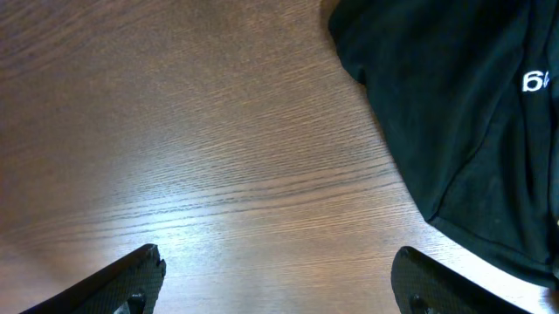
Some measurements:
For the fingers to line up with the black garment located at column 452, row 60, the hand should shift 9.5 centimeters to the right.
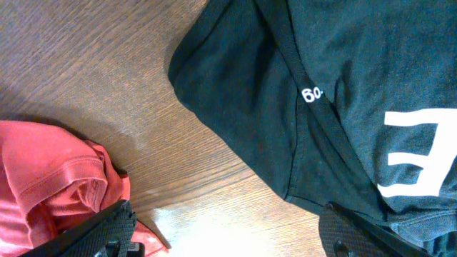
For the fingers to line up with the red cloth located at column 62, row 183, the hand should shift 16.6 centimeters to the left.
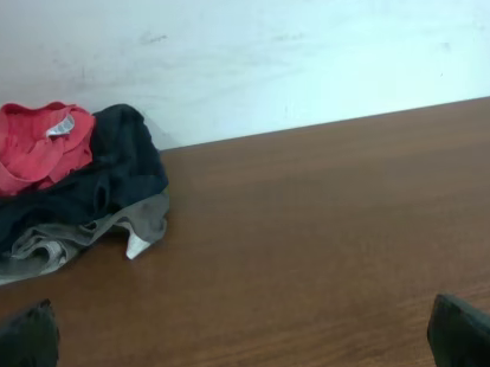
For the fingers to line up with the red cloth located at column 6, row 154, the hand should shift 25.6 centimeters to the left.
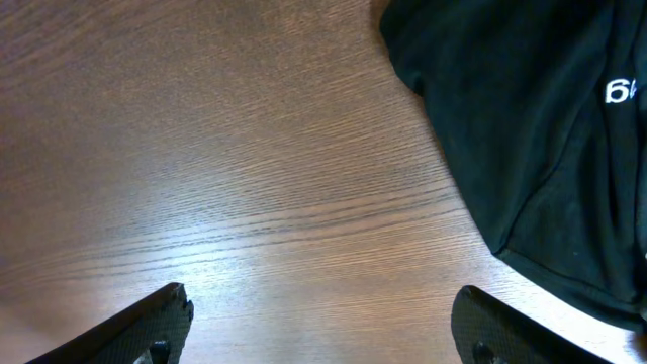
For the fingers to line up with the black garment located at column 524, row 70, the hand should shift 9.5 centimeters to the right.
